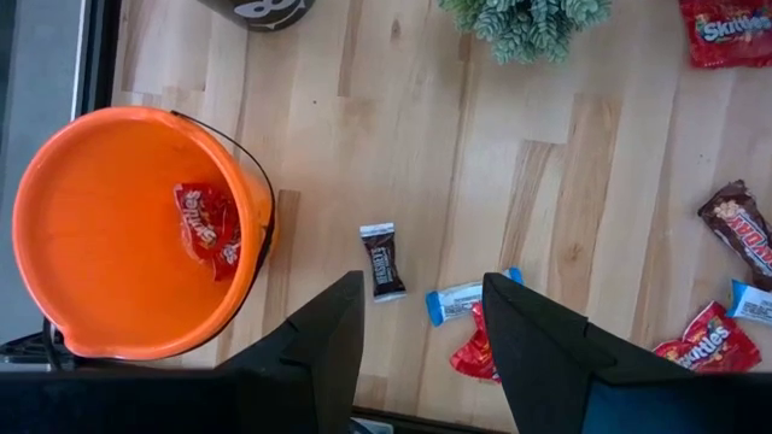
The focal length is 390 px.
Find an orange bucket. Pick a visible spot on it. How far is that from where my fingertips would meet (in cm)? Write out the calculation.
Where the fingertips would meet: pixel (425, 289), depth: about 11.0 cm
Orange bucket: pixel (135, 303), depth: about 30.0 cm
Forward = object depth - fingertip depth = 30.0 - 11.0 = 19.0 cm
Right of the fingertips: about -20.7 cm
Down from the fingertips: about 4.5 cm
Total distance = sqrt(forward^2 + right^2 + down^2) = sqrt(19.0^2 + (-20.7)^2 + 4.5^2) = 28.5 cm
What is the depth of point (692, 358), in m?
0.347
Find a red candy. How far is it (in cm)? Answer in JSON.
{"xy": [473, 357], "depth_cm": 35.5}
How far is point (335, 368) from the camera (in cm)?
7.0
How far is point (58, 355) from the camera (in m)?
0.378
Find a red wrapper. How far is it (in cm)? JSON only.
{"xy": [714, 349], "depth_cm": 34.4}
